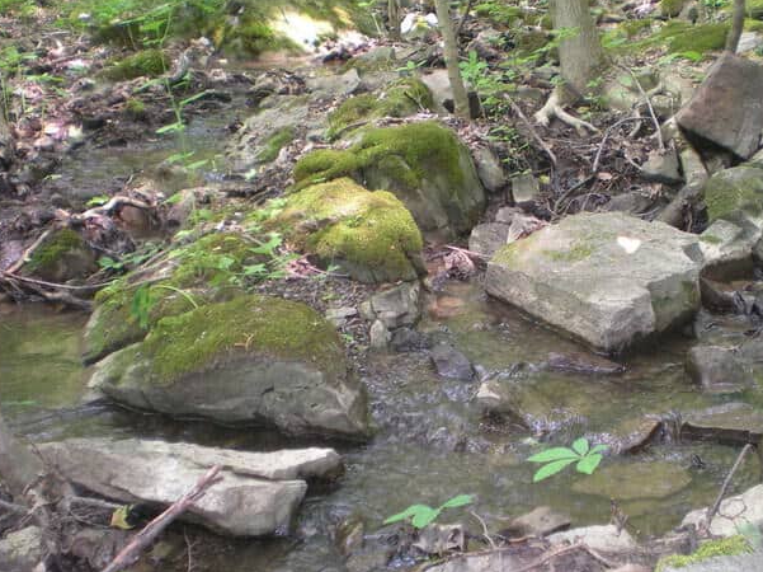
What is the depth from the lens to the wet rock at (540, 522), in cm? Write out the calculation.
Opposite edges: (501, 534), (564, 514)
Physical span across the line of sight ≈ 29.7 cm
Span in pixels = sqrt((564 - 501)^2 + (534 - 514)^2) = 66 px
Focal length ≈ 760 px
Distance = focal length * physical span / span in pixels = 760 * 29.7 / 66 = 342.0 cm
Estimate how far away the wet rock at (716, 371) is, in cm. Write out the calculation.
Opposite edges: (687, 368), (745, 368)
Physical span across the line of sight ≈ 37.2 cm
Span in pixels = 745 - 687 = 58 px
Distance = focal length * physical span / span in pixels = 760 * 37.2 / 58 = 487.4 cm
